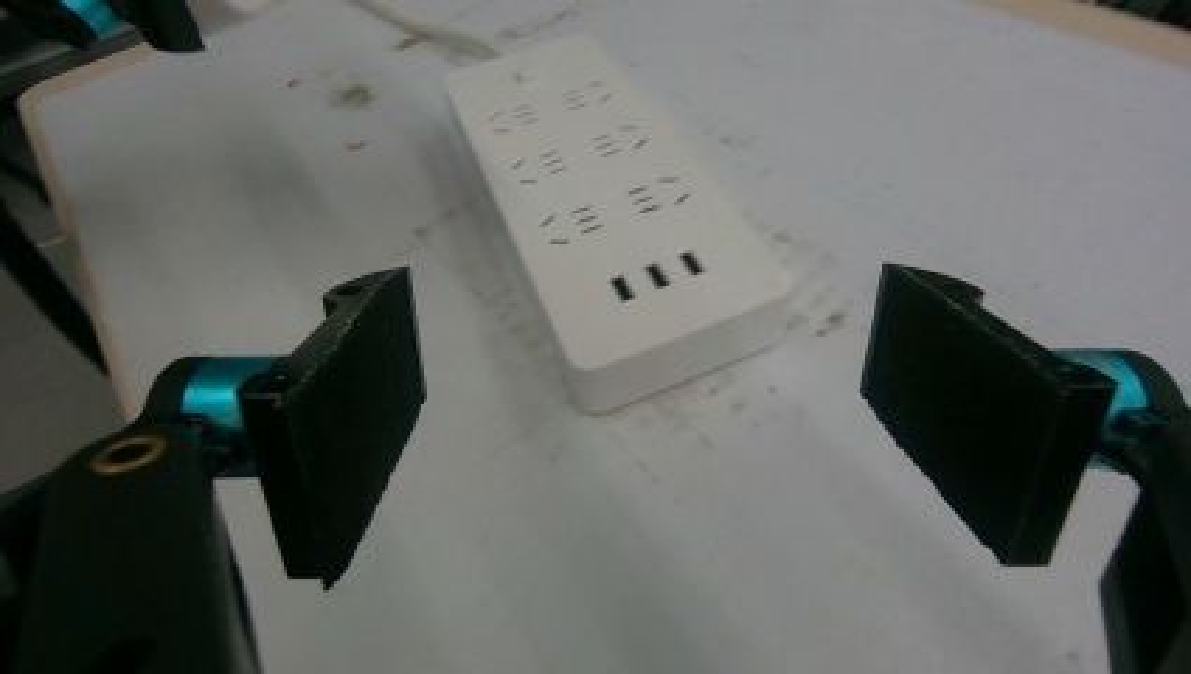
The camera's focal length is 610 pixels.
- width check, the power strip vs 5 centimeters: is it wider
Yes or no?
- Yes
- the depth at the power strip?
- 22.1 centimeters
